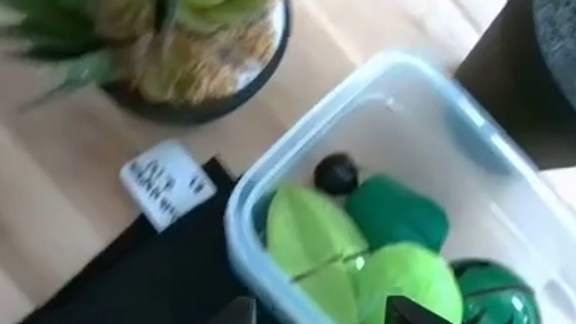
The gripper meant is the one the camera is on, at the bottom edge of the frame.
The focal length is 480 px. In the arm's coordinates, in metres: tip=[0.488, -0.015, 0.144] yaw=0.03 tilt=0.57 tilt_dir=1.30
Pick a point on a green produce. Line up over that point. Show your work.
Green produce: at (406, 271)
Where the gripper would land: (279, 317)
Gap right in the image ≈ 0.054 m
Gap up in the image ≈ 0.018 m
Image right, in the arm's axes = (cos(yaw), sin(yaw)) = (cos(0.03), sin(0.03)) = (1.000, 0.030)
Image up, in the arm's axes = (-sin(yaw), cos(yaw)) = (-0.030, 1.000)
Move = gap right × image right + gap up × image up = 0.054 × (1.000, 0.030) + 0.018 × (-0.030, 1.000) = (0.053, 0.020) m
Goal = tip + move = (0.488, -0.015) + (0.053, 0.020) = (0.541, 0.005) m
Length of the move = √(0.053² + 0.020²) = 0.057 m
Lined up before moving (within 0.02 m)? 0.057 ≥ 0.02, so no
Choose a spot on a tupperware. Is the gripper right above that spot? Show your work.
Tupperware: at (398, 116)
Where the gripper would land: (279, 317)
Gap right in the image ≈ 0.064 m
Gap up in the image ≈ 0.095 m
Image right, in the arm's axes = (cos(yaw), sin(yaw)) = (cos(0.03), sin(0.03)) = (1.000, 0.030)
Image up, in the arm's axes = (-sin(yaw), cos(yaw)) = (-0.030, 1.000)
Move = gap right × image right + gap up × image up = 0.064 × (1.000, 0.030) + 0.095 × (-0.030, 1.000) = (0.061, 0.097) m
Goal = tip + move = (0.488, -0.015) + (0.061, 0.097) = (0.549, 0.082) m
Length of the move = √(0.061² + 0.097²) = 0.115 m
Lined up (within 0.02 m)? 0.115 ≥ 0.02, so no
